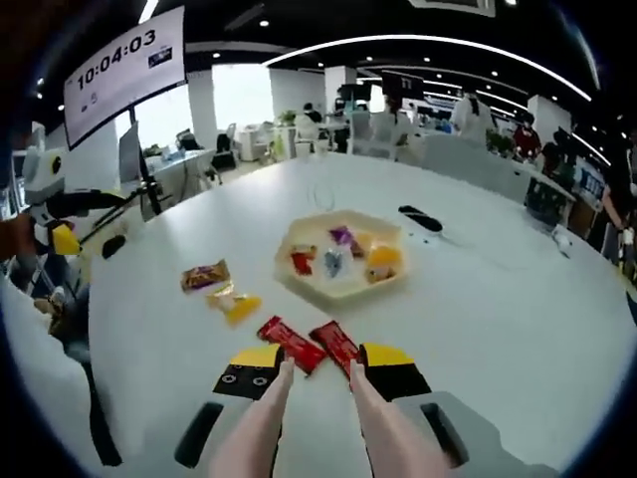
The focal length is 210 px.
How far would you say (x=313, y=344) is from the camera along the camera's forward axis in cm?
21.3

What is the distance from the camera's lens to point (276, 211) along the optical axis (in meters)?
0.496

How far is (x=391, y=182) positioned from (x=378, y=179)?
4.8 centimetres

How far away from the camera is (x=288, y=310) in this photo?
264 millimetres

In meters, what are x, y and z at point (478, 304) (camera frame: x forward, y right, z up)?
(0.244, 0.233, -0.086)

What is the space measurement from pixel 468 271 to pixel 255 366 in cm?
36.1

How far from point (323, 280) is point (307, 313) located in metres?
0.053

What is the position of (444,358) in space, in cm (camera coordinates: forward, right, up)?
(19.0, 14.1, -12.9)

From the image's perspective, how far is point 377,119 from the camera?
1.795m

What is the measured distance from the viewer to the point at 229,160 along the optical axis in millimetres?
2082

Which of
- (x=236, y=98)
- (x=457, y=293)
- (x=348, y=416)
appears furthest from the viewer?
(x=236, y=98)

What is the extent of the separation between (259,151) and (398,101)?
11.205 ft

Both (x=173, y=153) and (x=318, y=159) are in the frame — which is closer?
(x=318, y=159)

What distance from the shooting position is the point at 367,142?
6.384 feet

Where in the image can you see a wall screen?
[124,62]

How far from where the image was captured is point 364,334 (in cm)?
23.0

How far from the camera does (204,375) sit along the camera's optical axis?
17.9cm

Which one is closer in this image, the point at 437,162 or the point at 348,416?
the point at 348,416
